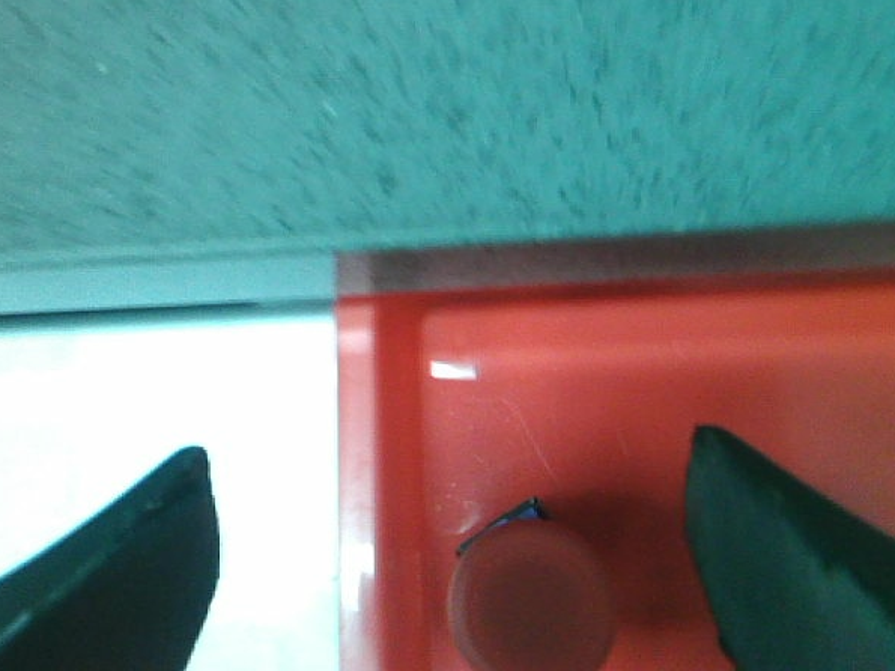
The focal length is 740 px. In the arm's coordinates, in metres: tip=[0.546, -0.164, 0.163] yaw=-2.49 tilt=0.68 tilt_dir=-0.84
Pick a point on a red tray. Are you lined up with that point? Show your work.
Red tray: at (579, 391)
Spot straight below the gripper: (486, 517)
Error right in the picture ≈ 0.032 m
Error up in the picture ≈ 0.040 m
Picture right, in the arm's axes = (cos(yaw), sin(yaw)) = (cos(-2.49), sin(-2.49)) = (-0.795, -0.606)
Picture up, in the arm's axes = (-sin(yaw), cos(yaw)) = (0.606, -0.795)
Move = error right × picture right + error up × picture up = 0.032 × (-0.795, -0.606) + 0.040 × (0.606, -0.795) = (-0.001, -0.051) m
New position = tip + move = (0.546, -0.164) + (-0.001, -0.051) = (0.545, -0.215) m
Distance to move = √((-0.001)² + (-0.051)²) = 0.051 m
Lined up (within 0.02 m)? 0.051 ≥ 0.02, so no
